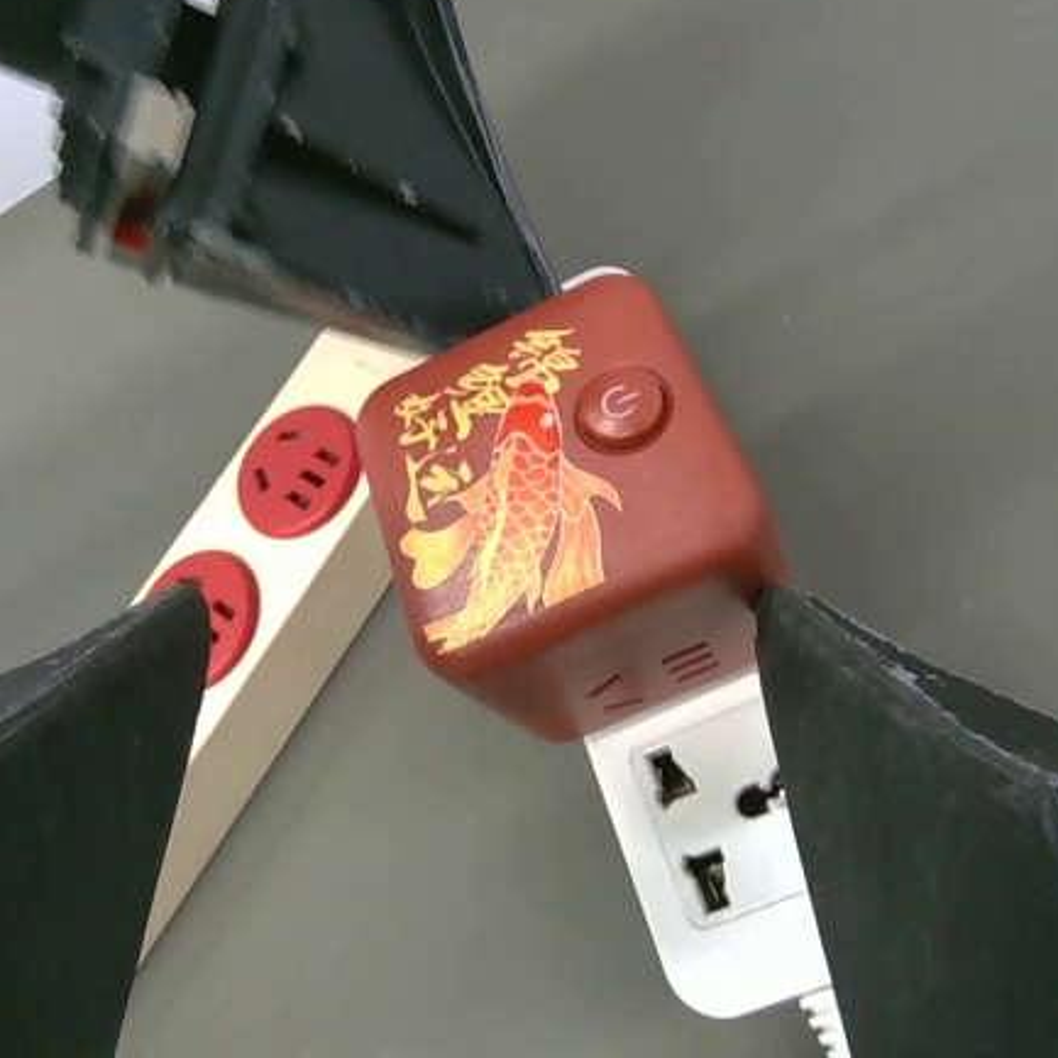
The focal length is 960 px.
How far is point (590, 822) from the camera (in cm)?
21.1
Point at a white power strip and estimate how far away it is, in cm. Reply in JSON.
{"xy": [318, 587], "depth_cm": 23.4}
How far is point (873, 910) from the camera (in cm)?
10.3
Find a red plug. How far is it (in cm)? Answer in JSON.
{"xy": [572, 509], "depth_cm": 13.8}
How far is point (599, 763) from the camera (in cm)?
21.0
